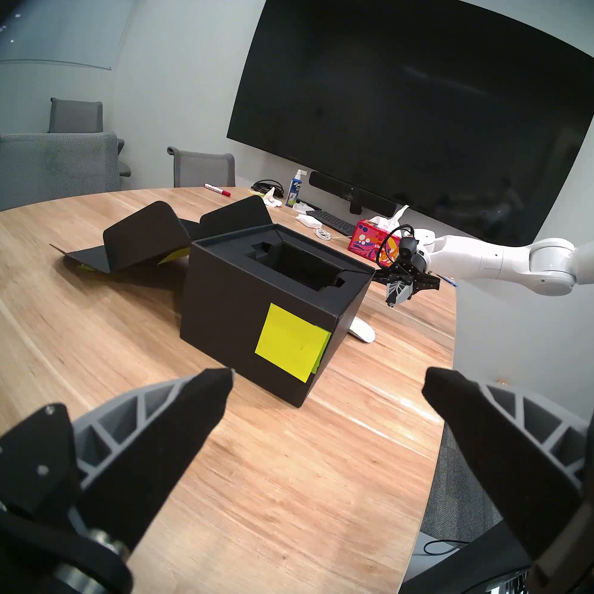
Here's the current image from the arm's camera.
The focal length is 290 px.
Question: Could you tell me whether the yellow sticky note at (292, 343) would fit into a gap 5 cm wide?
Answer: no

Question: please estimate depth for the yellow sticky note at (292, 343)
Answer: 34.8 cm

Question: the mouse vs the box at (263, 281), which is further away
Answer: the mouse

